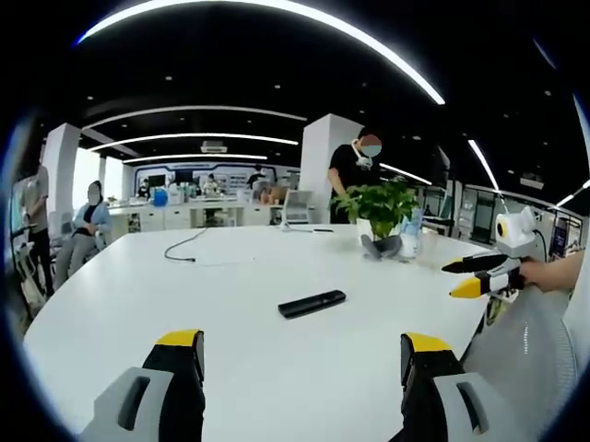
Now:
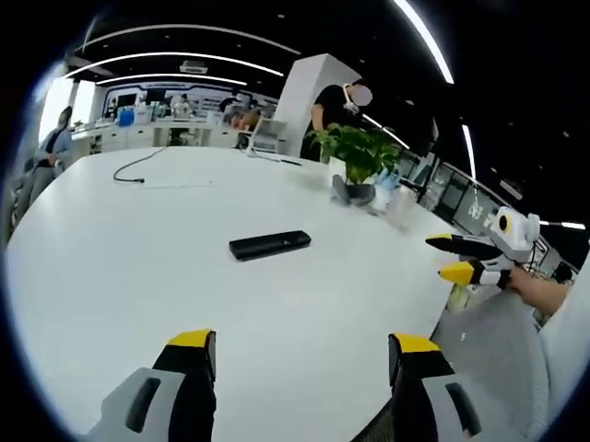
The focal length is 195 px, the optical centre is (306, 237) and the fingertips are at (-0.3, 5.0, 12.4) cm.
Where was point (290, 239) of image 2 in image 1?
[329, 298]
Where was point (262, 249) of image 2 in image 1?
[305, 308]
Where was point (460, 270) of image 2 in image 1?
[467, 285]
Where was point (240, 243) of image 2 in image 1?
[286, 305]
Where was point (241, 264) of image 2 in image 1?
[288, 322]
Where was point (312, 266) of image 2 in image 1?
[350, 317]
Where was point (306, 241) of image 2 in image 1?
[342, 297]
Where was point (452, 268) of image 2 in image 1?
[460, 286]
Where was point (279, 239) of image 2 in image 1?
[318, 299]
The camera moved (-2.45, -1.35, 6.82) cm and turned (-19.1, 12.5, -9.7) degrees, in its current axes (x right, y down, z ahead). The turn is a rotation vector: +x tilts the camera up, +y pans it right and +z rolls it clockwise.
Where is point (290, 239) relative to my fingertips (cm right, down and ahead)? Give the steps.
Match in image 1: (329, 298)
Lens distortion: small
Corrected for the turn = (329, 298) rotated by (19.1, -12.5, 9.7) degrees = (281, 231)
Shift in x = 281 − 290 = -9 px, too small to triangulate
Depth by eye ≈ 34.5 cm
Right of the camera = (x − centre x) × depth / focal length = (290 − 306) × 34.5 / 195 = -2.8 cm
Down from the camera = (y − centre y) × depth / focal length = (239 − 237) × 34.5 / 195 = 0.4 cm
From the fingertips = (right, down, depth) − fingertips = (-2.8, 0.4, 34.5) − (-0.3, 5.0, 12.4) = (-2.5, -4.6, 22.1) cm
Between the fingers? no
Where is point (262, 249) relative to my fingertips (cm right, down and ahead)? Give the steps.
Match in image 1: (305, 308)
Lens distortion: too large to triangulate
Depth by eye ≈ 29.9 cm
Right of the camera ≈ -6.9 cm
Down from the camera ≈ 1.8 cm
From the fingertips = (right, down, depth) − fingertips = (-6.9, 1.8, 29.9) − (-0.3, 5.0, 12.4) = (-6.6, -3.2, 17.5) cm
Between the fingers? no
